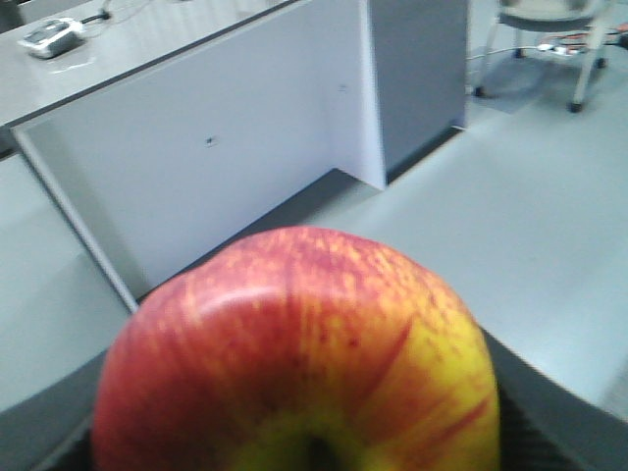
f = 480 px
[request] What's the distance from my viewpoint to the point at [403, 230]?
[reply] 195.3 cm
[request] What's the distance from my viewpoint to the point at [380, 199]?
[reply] 212.2 cm
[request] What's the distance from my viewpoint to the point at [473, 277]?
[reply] 171.4 cm
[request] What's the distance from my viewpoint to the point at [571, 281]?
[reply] 163.2 cm
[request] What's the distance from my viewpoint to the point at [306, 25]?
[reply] 189.0 cm
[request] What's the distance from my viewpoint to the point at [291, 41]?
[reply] 187.4 cm
